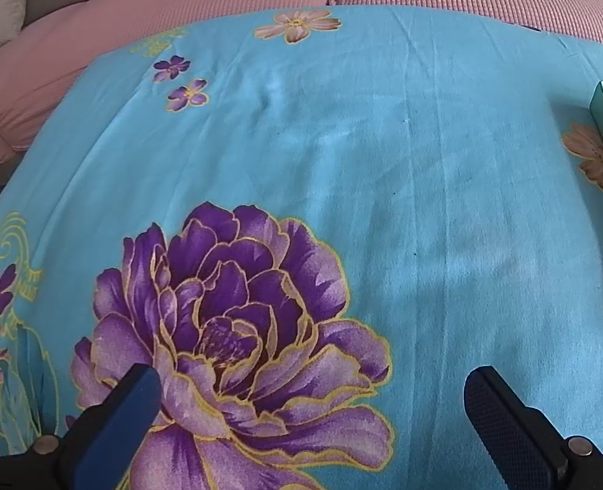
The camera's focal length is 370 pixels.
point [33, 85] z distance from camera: 21.0 inches.
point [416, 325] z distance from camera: 6.7 inches.
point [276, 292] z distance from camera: 7.5 inches.
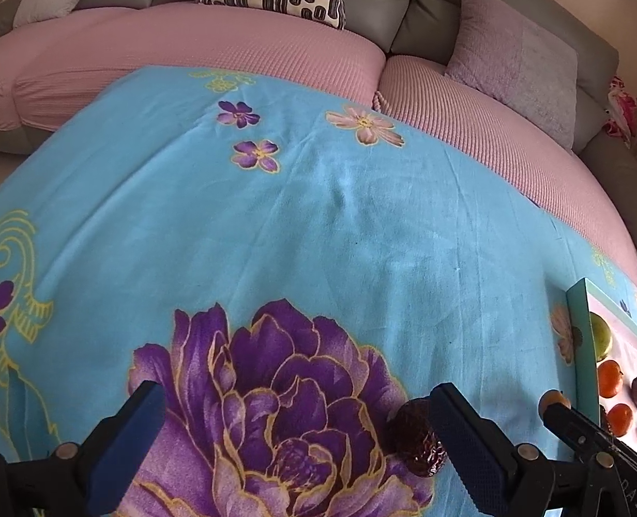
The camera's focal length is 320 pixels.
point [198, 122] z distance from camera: 9.9 inches.
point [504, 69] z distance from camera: 22.4 inches.
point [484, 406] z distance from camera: 6.9 inches.
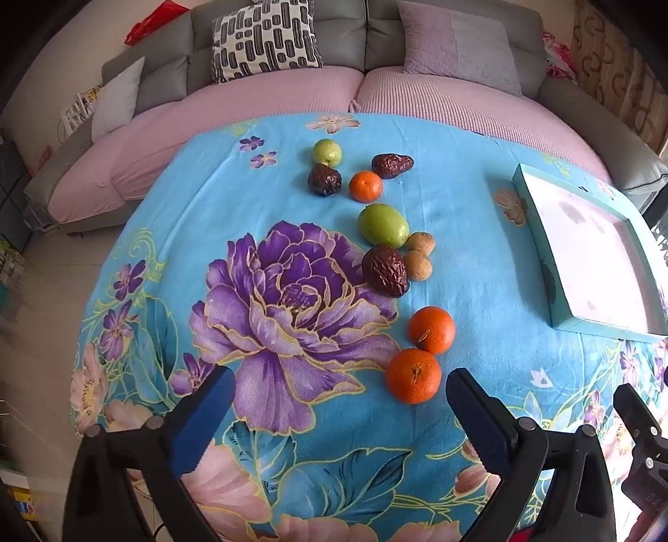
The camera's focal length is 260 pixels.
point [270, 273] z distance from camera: 8.9 inches.
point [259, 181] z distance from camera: 11.4 inches.
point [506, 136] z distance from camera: 14.7 inches.
